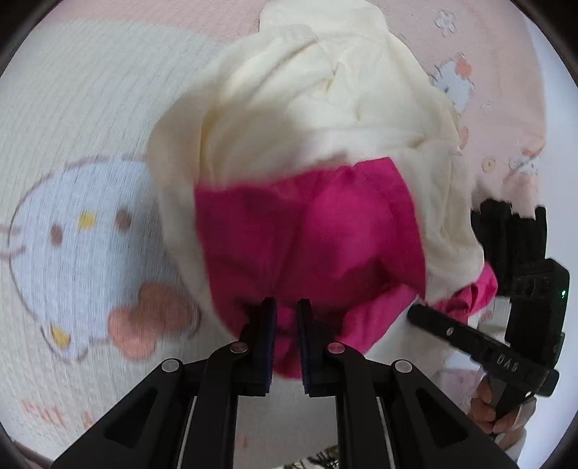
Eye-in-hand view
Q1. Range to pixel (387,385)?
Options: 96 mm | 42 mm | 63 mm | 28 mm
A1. 63 mm

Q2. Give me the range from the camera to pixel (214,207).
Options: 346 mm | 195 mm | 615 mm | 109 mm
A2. 109 mm

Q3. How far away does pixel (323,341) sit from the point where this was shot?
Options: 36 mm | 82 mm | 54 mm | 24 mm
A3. 82 mm

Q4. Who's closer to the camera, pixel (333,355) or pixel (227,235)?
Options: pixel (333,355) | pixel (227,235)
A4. pixel (333,355)

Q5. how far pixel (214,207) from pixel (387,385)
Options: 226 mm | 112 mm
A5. 112 mm

